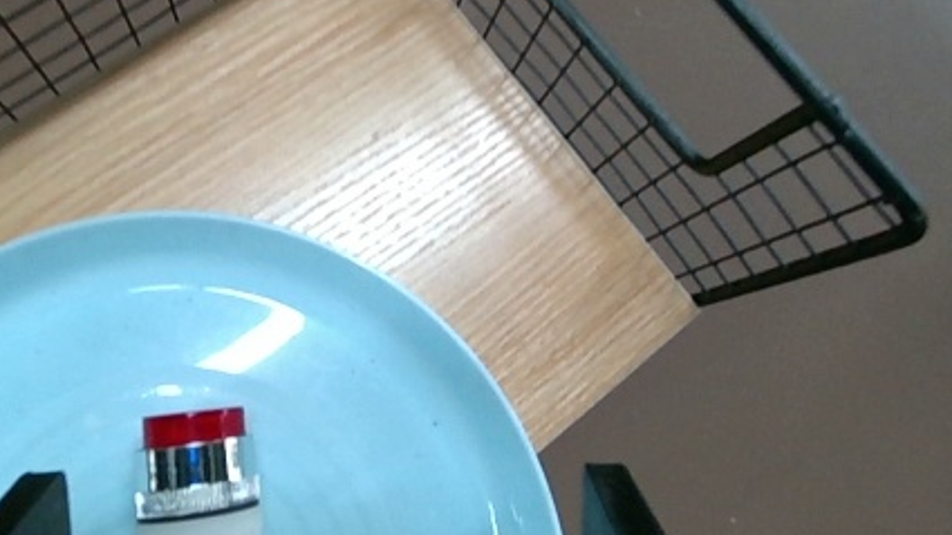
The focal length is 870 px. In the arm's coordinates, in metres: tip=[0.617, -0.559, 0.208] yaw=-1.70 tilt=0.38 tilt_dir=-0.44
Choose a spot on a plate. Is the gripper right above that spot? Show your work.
Plate: at (426, 511)
Spot straight below the gripper: (319, 468)
Error right in the image: about 0.027 m
Error up in the image: about -0.011 m
Image right, in the arm's axes = (cos(yaw), sin(yaw)) = (cos(-1.70), sin(-1.70)) = (-0.129, -0.992)
Image up, in the arm's axes = (-sin(yaw), cos(yaw)) = (0.992, -0.129)
Move = error right * image right + error up * image up = 0.027 * (-0.129, -0.992) + (-0.011) * (0.992, -0.129) = (-0.014, -0.025) m
New position = tip + move = (0.617, -0.559) + (-0.014, -0.025) = (0.603, -0.584) m
Length of the move = sqrt((-0.014)^2 + (-0.025)^2) = 0.029 m
Lined up (within 0.02 m)? 0.029 >= 0.02, so no
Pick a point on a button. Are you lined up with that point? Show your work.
Button: at (193, 477)
Spot straight below the gripper: (319, 468)
Error right in the image: about -0.028 m
Error up in the image: about 0.000 m
Image right, in the arm's axes = (cos(yaw), sin(yaw)) = (cos(-1.70), sin(-1.70)) = (-0.129, -0.992)
Image up, in the arm's axes = (-sin(yaw), cos(yaw)) = (0.992, -0.129)
Move = error right * image right + error up * image up = -0.028 * (-0.129, -0.992) + 0.000 * (0.992, -0.129) = (0.004, 0.028) m
New position = tip + move = (0.617, -0.559) + (0.004, 0.028) = (0.621, -0.531) m
Length of the move = sqrt(0.004^2 + 0.028^2) = 0.028 m
Lined up (within 0.02 m)? 0.028 >= 0.02, so no
